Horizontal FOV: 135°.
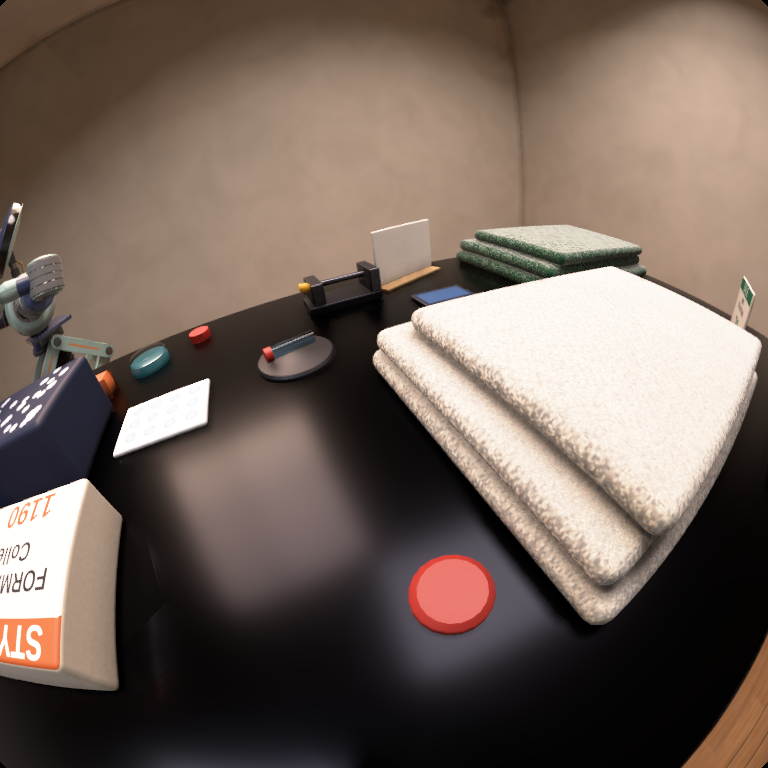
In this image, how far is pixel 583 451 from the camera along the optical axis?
0.678ft

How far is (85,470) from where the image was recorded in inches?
13.19

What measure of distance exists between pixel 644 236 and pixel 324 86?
2.41 m

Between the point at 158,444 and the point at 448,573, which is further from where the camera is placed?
the point at 158,444

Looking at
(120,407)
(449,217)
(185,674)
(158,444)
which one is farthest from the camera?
(449,217)

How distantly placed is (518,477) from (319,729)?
250 mm

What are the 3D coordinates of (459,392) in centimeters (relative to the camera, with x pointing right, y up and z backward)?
(7.5, -0.8, -31.8)

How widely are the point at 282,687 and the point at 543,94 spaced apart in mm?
3349

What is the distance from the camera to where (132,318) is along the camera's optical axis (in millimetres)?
1756

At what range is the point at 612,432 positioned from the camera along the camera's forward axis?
204 mm

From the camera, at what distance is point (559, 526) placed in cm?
19.5

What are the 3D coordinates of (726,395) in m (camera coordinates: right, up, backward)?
(0.362, -0.012, -0.205)

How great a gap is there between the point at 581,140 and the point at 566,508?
9.228 ft

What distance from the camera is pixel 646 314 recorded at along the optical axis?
0.36 m

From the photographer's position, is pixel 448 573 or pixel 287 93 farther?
pixel 287 93

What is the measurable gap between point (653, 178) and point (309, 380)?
8.166 feet

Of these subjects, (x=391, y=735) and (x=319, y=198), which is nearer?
(x=391, y=735)

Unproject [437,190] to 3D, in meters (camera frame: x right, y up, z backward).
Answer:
(0.419, 1.515, -2.211)

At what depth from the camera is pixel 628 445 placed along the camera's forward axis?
0.628ft

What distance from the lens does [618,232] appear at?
5.860ft

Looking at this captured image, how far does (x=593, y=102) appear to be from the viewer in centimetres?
137.4

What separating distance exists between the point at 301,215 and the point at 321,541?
2.16 m

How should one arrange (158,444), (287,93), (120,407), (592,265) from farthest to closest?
(287,93)
(592,265)
(120,407)
(158,444)
